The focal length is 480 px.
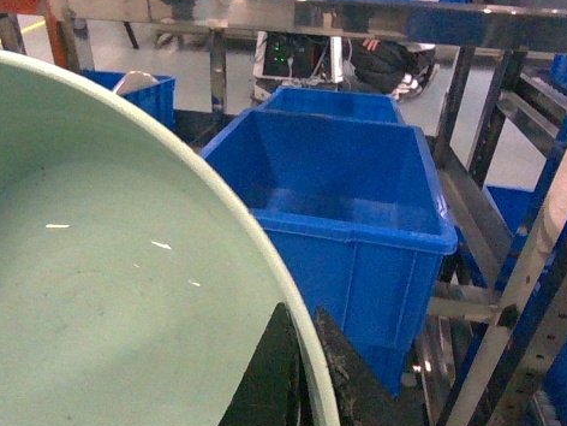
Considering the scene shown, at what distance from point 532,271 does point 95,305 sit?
0.70m

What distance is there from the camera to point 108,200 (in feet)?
0.34

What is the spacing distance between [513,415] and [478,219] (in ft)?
1.22

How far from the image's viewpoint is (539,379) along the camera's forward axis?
2.490ft

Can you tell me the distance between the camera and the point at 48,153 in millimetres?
100

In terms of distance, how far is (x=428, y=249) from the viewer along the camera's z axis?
55.5 centimetres

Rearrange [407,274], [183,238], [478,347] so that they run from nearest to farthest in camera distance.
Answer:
[183,238] < [407,274] < [478,347]

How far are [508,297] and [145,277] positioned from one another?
2.357 ft

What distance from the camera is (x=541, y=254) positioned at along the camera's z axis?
68.3 centimetres

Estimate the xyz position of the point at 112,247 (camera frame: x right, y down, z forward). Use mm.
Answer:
(-40, 8, 109)

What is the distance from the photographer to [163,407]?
11.3 centimetres

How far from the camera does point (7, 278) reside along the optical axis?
113 mm

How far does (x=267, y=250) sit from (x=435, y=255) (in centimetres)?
51.6

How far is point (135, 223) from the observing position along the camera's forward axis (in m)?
0.10

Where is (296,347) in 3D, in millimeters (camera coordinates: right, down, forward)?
(2, 23, 82)

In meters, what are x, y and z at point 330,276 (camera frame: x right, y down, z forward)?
(0.055, 0.074, 0.563)

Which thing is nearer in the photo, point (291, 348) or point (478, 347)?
point (291, 348)

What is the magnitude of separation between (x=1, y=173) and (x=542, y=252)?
28.17 inches

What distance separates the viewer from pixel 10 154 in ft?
0.33

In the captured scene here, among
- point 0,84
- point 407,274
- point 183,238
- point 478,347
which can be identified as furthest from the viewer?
point 478,347

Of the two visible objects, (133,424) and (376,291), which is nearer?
(133,424)

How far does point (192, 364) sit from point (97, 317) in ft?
0.09

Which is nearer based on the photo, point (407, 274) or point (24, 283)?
point (24, 283)
